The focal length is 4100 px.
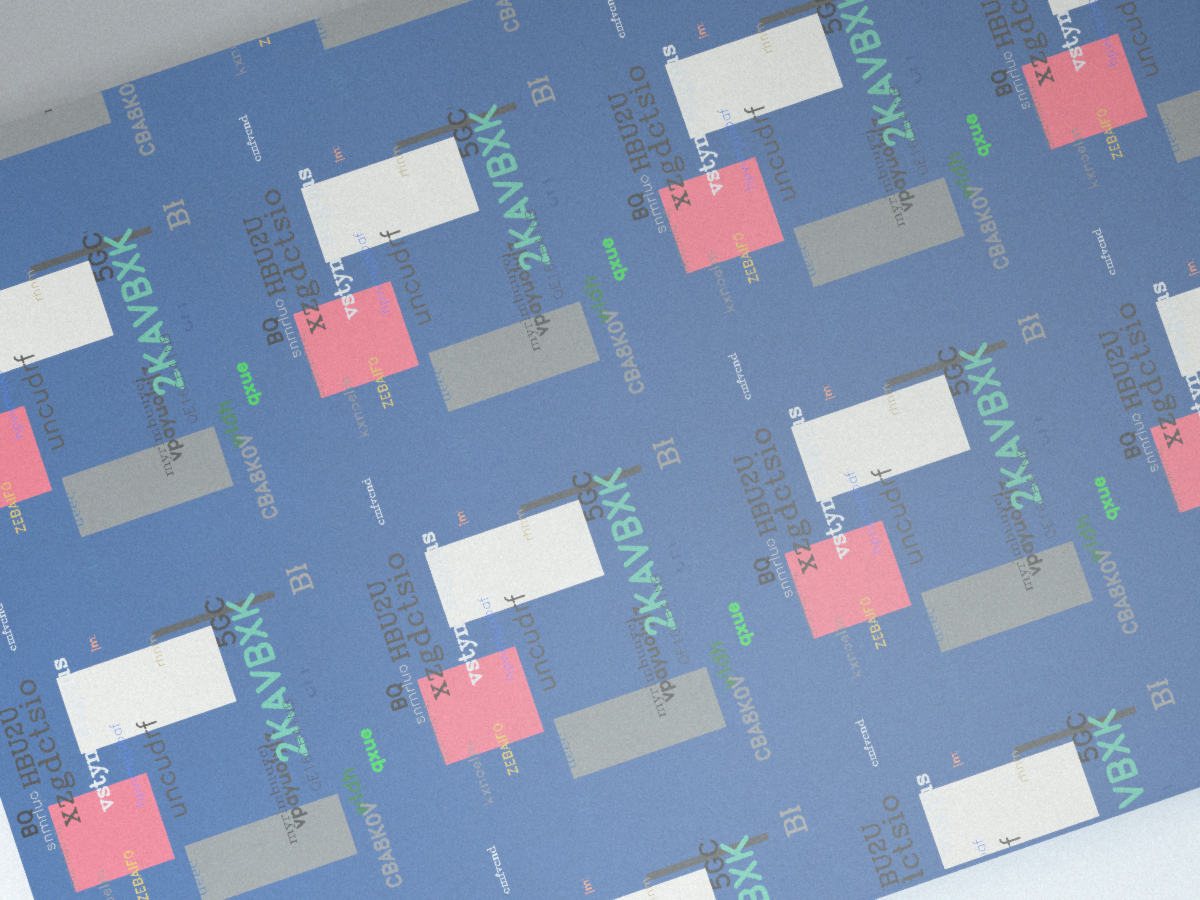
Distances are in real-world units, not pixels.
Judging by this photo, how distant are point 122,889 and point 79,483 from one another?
6.7 centimetres

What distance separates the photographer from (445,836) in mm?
668

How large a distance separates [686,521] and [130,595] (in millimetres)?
92

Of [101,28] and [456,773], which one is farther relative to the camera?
[101,28]

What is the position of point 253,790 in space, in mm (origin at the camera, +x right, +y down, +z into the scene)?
(-56, 55, 669)

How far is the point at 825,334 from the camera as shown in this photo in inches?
26.56

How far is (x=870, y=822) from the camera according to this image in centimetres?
66.8

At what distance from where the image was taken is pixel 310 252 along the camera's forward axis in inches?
26.60

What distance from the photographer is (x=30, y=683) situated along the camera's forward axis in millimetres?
670

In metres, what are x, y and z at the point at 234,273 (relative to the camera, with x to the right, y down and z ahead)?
(-0.060, -0.029, 0.675)

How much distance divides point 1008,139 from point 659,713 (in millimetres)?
111

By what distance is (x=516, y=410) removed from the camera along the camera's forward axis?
0.67 meters

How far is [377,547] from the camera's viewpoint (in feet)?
2.20

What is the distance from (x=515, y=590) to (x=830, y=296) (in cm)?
7.1

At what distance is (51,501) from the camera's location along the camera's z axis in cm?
67.2

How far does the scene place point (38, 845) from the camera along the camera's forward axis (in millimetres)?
668

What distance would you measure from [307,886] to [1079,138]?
0.579ft

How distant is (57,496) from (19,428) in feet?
0.04

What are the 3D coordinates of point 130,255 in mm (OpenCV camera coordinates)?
(-77, -32, 676)

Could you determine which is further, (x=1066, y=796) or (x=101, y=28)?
(x=101, y=28)
